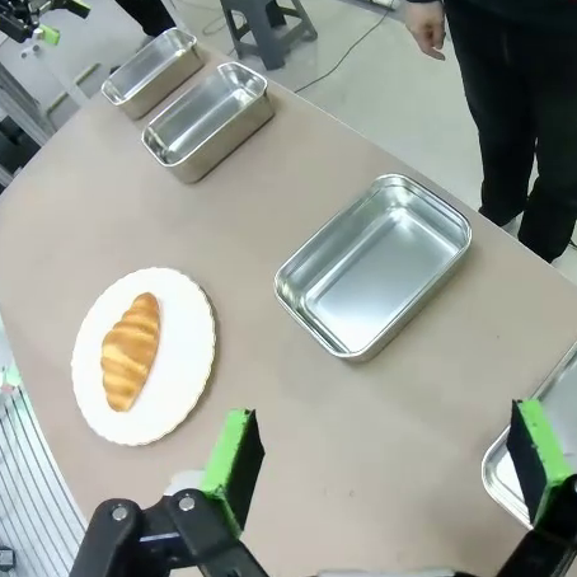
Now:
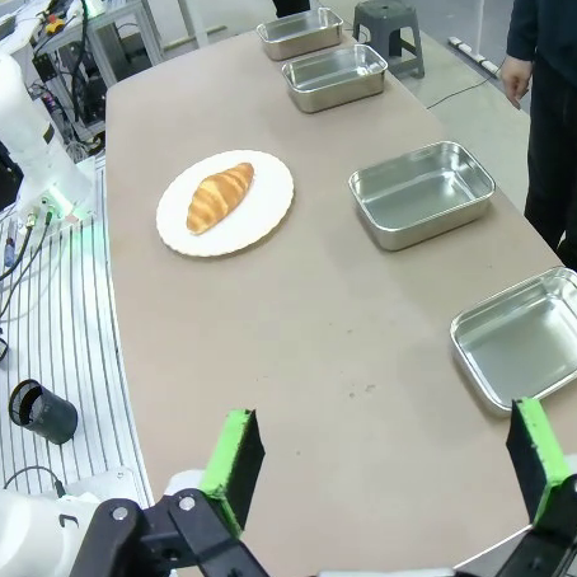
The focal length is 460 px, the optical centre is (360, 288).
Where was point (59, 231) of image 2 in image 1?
[2, 405]
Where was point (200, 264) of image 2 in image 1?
[143, 451]
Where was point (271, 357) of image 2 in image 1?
[276, 550]
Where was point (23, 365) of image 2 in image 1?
[36, 565]
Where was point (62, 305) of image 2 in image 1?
[41, 491]
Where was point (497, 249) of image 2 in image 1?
[498, 305]
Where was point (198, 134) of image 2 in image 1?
[82, 258]
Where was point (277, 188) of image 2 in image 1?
[193, 314]
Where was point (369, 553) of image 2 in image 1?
out of view
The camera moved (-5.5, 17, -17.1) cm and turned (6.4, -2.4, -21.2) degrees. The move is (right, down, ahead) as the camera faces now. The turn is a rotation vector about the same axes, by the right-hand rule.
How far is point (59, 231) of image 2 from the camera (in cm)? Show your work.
Same point in image 1: (2, 405)
Lens distortion: too large to triangulate
Depth: about 89.6 cm
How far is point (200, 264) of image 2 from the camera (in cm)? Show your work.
Same point in image 1: (143, 451)
Lens distortion: too large to triangulate
Depth: about 62.9 cm
